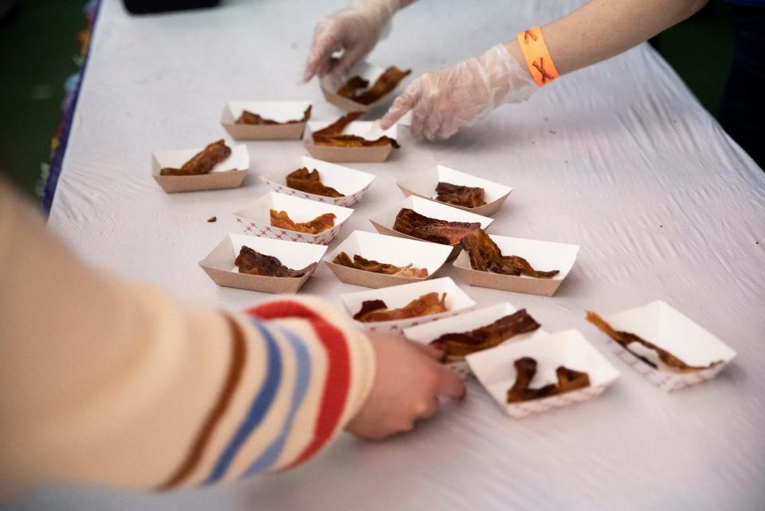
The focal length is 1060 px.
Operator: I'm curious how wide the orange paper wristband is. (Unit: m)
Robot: 0.03
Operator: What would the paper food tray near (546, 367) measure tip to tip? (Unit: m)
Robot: 0.11
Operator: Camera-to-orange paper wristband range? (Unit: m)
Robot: 1.16
